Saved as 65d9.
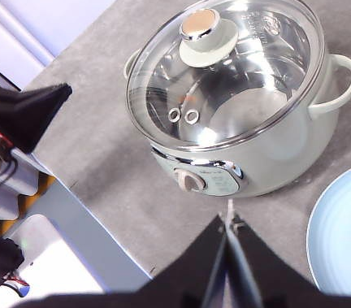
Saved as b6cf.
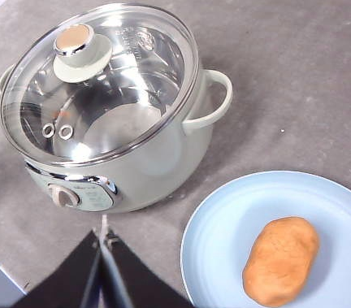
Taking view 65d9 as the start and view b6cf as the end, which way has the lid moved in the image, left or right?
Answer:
left
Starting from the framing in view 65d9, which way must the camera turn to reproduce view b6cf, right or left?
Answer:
right
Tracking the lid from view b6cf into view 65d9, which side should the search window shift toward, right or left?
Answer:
right
